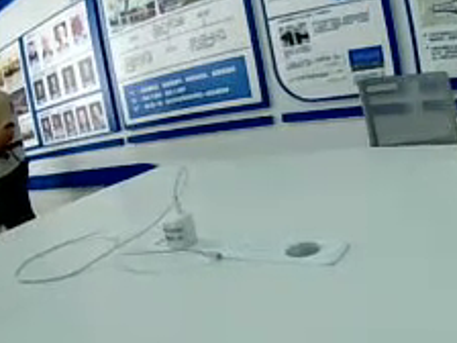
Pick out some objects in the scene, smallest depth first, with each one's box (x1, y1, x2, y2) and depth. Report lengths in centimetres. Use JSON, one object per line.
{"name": "white power strip", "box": [192, 239, 349, 265], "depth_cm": 47.1}
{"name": "white power adapter", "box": [163, 210, 198, 251], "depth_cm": 53.6}

